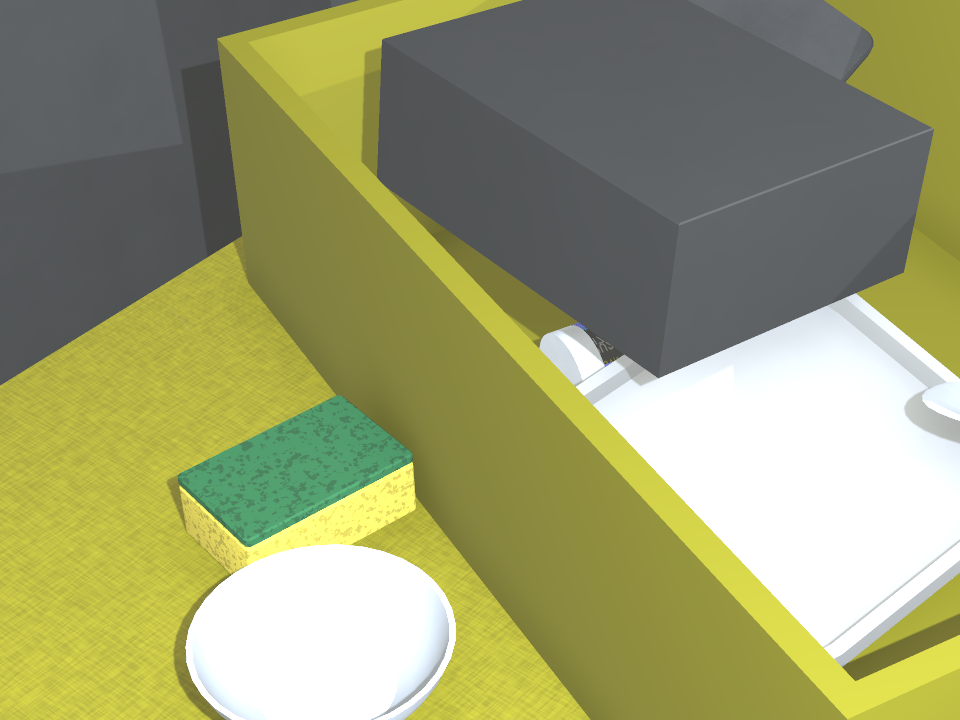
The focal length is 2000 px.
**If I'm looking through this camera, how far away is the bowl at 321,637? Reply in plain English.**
Around 98.8 centimeters.

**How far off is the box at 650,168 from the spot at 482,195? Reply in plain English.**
~11.3 centimeters

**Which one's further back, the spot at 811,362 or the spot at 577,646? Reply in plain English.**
The spot at 811,362 sits farther back.

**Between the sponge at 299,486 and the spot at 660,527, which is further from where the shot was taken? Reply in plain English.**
The farther one is the sponge at 299,486.

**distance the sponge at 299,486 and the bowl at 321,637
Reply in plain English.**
8.3 centimeters

